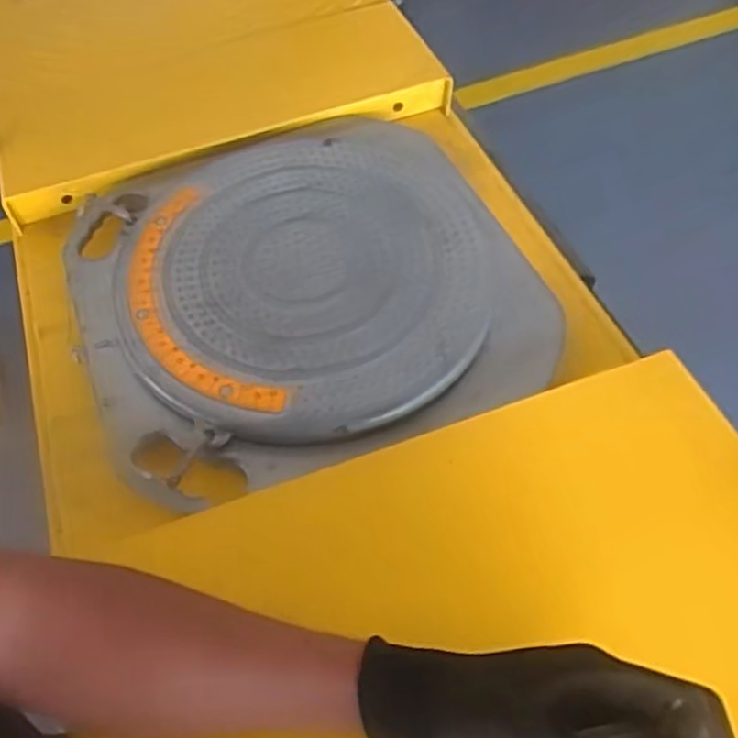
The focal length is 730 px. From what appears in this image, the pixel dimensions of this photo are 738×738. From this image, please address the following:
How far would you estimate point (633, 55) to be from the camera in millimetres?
2479

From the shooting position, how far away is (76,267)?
0.663 m

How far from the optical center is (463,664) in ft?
1.351

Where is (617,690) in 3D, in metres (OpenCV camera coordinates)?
(0.114, 0.147, 0.364)

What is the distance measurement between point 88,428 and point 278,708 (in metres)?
0.310

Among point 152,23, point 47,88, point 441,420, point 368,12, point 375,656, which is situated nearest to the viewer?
point 375,656

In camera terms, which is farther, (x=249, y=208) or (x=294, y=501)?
(x=249, y=208)

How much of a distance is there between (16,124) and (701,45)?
7.401 feet

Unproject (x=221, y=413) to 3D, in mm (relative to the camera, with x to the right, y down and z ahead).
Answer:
(-115, 34, 562)

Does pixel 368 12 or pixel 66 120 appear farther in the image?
pixel 66 120

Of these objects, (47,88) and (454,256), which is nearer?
(454,256)

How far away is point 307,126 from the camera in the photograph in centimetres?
77.6

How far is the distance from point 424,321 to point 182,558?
0.263 m

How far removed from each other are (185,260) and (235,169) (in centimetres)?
11.9

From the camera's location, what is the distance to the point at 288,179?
2.275ft

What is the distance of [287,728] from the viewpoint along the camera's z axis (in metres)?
0.423

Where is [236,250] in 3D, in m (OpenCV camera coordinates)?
(-0.121, -0.109, 0.653)

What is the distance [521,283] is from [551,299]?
30mm

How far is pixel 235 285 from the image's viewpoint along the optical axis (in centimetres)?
62.8

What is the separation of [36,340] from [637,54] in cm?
242.9

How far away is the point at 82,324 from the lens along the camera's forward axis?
63.1 cm

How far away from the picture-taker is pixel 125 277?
0.635m

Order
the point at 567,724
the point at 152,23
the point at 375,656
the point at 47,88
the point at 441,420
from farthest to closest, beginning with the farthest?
the point at 47,88
the point at 152,23
the point at 441,420
the point at 375,656
the point at 567,724
